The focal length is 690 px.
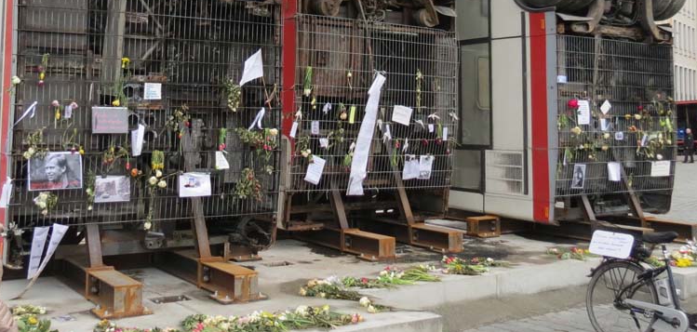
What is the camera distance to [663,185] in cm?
985

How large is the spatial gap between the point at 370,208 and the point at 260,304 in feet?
12.1

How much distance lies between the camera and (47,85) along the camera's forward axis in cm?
556

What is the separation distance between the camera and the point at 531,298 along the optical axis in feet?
22.4

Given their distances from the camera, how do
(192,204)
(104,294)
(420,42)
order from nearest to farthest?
1. (104,294)
2. (192,204)
3. (420,42)

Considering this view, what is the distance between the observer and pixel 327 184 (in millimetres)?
7993

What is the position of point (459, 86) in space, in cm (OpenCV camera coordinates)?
(158, -113, 991)

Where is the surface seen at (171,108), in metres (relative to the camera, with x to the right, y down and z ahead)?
(-1.57, -0.51, 6.07)

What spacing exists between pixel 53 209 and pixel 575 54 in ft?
21.6

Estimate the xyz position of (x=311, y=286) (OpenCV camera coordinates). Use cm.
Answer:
(-32, 103, 592)

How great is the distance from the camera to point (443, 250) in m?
7.94

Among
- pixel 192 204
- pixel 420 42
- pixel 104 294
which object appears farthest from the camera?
pixel 420 42

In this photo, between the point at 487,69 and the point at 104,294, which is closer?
the point at 104,294

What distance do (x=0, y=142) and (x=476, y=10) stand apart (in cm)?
661

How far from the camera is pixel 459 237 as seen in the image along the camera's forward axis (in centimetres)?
784

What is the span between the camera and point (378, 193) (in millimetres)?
9111

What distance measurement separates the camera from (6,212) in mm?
5383

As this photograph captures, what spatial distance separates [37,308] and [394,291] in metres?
2.86

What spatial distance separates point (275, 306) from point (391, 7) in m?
4.85

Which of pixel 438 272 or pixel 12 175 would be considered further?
pixel 438 272

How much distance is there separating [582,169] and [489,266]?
8.26 feet

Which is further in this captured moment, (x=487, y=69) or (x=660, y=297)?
(x=487, y=69)

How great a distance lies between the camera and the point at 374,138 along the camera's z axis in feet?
26.5
